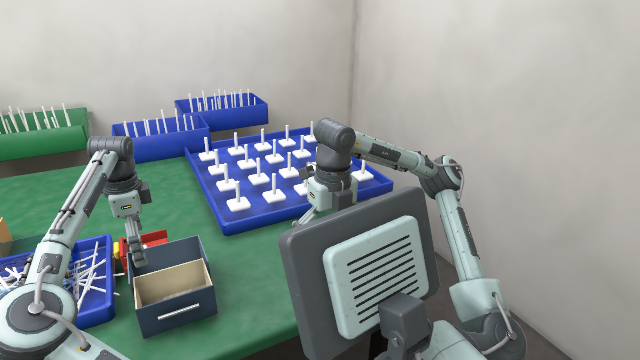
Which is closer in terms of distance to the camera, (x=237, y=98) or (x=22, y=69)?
(x=22, y=69)

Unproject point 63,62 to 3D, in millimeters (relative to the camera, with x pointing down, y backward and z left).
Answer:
(-640, -1980, 1396)

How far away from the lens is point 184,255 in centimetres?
103.4

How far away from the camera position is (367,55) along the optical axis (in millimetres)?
2635

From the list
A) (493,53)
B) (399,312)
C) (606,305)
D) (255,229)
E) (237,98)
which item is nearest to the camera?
(399,312)

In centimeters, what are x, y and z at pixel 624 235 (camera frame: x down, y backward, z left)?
(21.4, -140.0, -117.2)

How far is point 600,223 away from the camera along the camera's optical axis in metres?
1.47

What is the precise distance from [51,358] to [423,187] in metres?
0.71

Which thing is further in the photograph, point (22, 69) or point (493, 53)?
point (22, 69)

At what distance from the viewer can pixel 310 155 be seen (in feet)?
5.50

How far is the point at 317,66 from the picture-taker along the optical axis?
105.57 inches

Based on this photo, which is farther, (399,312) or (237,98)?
(237,98)

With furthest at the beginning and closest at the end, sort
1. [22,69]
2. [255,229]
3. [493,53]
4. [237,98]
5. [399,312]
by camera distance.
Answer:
[237,98]
[22,69]
[493,53]
[255,229]
[399,312]

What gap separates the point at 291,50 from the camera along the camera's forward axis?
8.337 ft

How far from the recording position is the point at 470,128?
6.391 feet

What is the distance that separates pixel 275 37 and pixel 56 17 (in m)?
1.21

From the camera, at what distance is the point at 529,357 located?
1.70 m

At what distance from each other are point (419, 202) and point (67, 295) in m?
0.51

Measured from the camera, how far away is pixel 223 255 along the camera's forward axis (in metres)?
1.12

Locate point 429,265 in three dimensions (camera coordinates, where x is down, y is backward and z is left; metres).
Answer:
(0.140, -0.596, -0.179)

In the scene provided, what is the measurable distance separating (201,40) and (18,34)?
903 millimetres

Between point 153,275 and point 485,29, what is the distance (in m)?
1.76

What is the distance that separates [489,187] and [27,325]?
6.372 ft
